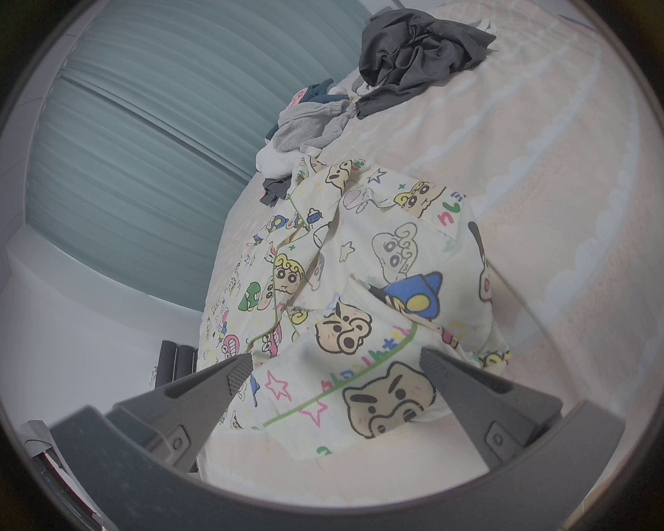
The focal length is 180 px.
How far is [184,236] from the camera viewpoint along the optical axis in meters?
1.305

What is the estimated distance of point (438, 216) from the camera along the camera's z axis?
0.352ft

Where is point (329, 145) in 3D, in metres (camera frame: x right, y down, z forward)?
(-0.004, -0.258, 0.339)

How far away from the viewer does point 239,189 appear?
49.39 inches

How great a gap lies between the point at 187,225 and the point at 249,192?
90.5 centimetres

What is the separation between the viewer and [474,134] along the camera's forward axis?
0.117 meters

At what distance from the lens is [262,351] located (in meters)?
0.194

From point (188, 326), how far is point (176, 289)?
425 mm

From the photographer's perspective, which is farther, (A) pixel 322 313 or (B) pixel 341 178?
(B) pixel 341 178

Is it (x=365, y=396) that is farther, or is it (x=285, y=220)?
(x=285, y=220)

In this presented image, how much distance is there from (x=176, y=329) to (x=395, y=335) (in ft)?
7.306

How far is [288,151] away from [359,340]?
39.6cm

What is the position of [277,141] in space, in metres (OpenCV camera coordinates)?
(-0.122, -0.279, 0.343)

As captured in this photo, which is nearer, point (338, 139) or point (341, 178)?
point (341, 178)

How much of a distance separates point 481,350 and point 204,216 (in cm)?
172.4

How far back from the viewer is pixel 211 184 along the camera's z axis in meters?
1.142

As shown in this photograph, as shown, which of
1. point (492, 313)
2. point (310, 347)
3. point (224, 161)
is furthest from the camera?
point (224, 161)

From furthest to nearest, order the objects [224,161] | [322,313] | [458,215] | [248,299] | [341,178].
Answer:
[224,161] → [248,299] → [341,178] → [322,313] → [458,215]

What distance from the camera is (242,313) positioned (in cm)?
26.5

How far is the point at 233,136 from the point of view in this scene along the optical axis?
986 mm

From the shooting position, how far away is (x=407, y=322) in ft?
0.302

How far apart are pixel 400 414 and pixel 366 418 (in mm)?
20

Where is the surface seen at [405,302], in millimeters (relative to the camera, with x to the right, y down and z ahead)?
(40, 20, 92)
